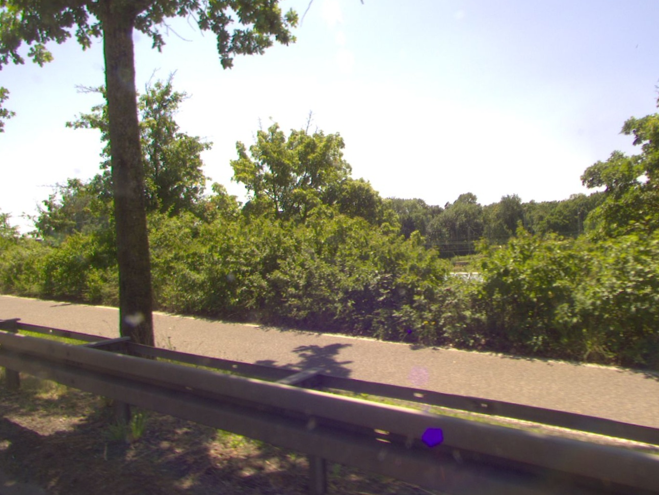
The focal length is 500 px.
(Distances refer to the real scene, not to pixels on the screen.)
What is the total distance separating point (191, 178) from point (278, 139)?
15.2 feet

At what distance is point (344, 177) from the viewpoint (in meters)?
12.8

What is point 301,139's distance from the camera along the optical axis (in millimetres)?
12598

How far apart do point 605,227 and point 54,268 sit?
14.4m

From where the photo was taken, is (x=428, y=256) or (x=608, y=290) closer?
(x=608, y=290)

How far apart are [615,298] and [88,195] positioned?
14.1 m

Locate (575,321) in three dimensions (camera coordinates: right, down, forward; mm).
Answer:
(2685, 783, 5215)

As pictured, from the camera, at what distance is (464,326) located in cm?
624

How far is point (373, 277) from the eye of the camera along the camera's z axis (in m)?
7.27

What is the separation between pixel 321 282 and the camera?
7.80 meters

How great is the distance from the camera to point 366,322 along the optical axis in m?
7.07

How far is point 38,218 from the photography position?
2845 centimetres

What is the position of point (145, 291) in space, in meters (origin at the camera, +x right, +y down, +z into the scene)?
(-1.72, 0.40, 4.96)

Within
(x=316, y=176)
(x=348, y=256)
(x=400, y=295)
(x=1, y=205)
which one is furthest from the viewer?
(x=1, y=205)

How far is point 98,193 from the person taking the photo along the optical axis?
50.1ft

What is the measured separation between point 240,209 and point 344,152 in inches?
115

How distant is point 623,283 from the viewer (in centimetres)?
492

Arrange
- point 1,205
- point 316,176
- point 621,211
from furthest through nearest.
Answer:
point 1,205 → point 316,176 → point 621,211

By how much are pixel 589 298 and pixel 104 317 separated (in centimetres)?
826

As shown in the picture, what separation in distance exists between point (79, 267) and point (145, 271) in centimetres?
926

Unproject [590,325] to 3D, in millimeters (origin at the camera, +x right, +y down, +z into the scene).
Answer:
(2902, 832, 5285)

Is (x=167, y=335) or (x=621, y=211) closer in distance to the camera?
(x=167, y=335)

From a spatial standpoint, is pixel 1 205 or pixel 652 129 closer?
pixel 652 129
